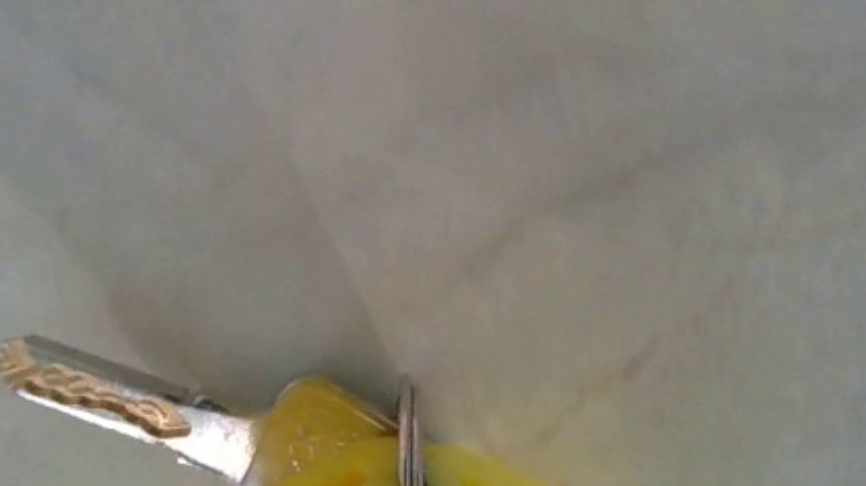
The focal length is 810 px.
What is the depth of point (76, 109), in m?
0.09
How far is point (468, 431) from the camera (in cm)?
9.4
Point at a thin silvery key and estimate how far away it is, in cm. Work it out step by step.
Position in the image: (315, 419)
Endpoints: (21, 397), (344, 447)
Size in the image = √((344 - 21)² + (447 - 397)²) = 327 px
Real size ≈ 4.1 cm
Distance = focal length · real size / size in the image = 810 · 4.1 / 327 = 10.2 cm
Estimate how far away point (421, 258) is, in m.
0.09
